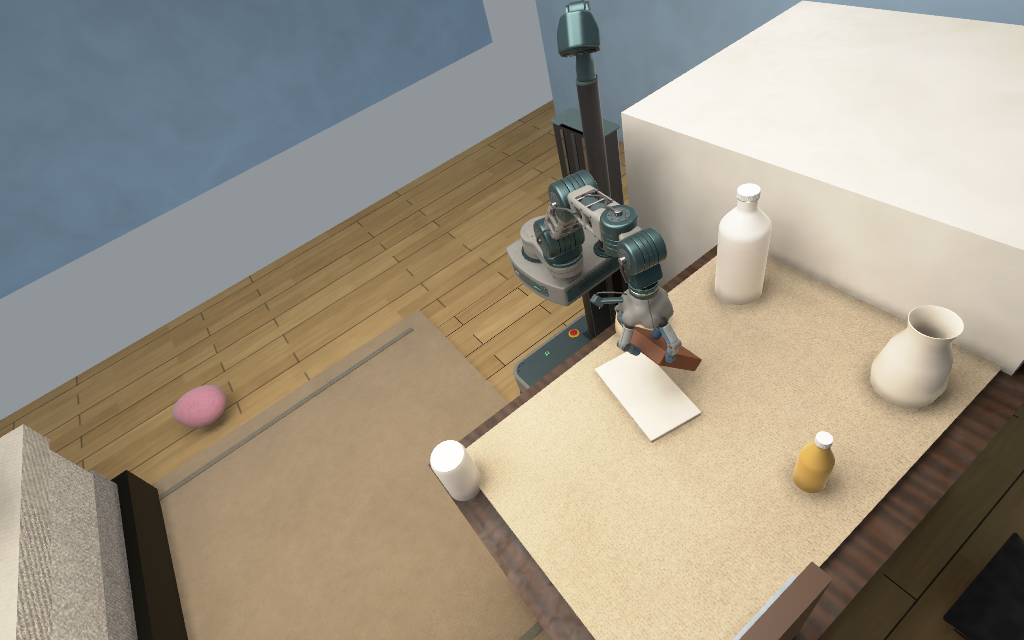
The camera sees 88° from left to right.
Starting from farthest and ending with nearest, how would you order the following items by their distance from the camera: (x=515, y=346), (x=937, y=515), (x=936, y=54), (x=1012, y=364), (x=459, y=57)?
(x=459, y=57) > (x=515, y=346) > (x=937, y=515) > (x=936, y=54) > (x=1012, y=364)

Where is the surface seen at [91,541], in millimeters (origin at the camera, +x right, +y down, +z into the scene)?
(-1579, 832, 1990)

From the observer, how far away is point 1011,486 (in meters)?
1.774

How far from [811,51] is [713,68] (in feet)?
0.948

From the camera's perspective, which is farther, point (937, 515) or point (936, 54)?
point (937, 515)

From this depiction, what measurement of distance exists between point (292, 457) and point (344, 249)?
160.7 centimetres

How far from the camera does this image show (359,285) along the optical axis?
3.337m

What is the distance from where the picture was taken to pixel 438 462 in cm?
115.9

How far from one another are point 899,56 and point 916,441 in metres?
1.135

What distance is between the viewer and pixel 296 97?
15.870 ft

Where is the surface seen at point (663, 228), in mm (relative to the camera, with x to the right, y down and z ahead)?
(525, -317, 1838)

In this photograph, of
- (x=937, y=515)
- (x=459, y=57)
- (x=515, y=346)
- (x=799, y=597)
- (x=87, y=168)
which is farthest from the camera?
(x=459, y=57)

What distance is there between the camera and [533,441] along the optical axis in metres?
1.285

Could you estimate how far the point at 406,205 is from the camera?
3.851 metres

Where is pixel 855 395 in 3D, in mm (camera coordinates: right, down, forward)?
(763, 168, 1178)

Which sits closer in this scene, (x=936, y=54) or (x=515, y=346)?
(x=936, y=54)

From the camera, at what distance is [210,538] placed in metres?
2.325

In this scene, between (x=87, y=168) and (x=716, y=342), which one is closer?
(x=716, y=342)

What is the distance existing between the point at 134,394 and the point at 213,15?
3.047m

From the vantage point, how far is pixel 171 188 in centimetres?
462.2

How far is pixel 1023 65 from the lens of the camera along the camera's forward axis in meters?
1.363

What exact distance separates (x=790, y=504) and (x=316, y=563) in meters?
1.827

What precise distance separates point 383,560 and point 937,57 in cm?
245.4
